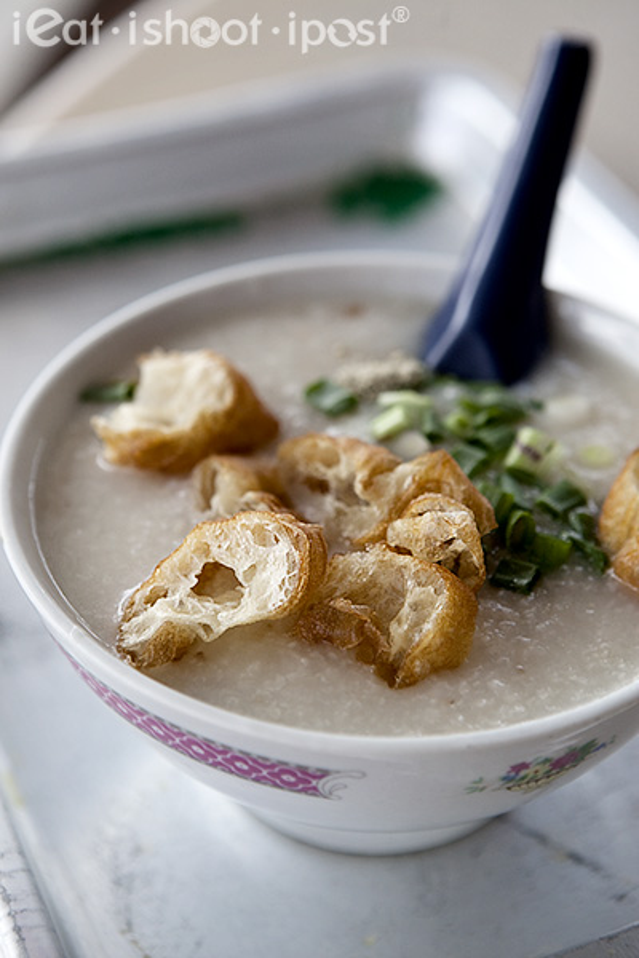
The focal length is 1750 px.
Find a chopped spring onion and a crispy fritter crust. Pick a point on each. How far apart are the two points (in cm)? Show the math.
Chopped spring onion: pixel (406, 414), depth ≈ 43.2 cm
Crispy fritter crust: pixel (222, 583), depth ≈ 37.4 cm
Offset across the image ≈ 5.7 cm
Depth offset = 43.2 - 37.4 = 5.8 cm
Distance = √(offset across the image² + depth offset²) = √(5.7² + 5.8²) = 8.1 cm
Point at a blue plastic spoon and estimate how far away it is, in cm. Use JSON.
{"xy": [513, 235], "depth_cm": 47.6}
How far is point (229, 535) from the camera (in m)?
0.37
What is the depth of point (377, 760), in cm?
33.7
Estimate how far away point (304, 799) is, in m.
0.35
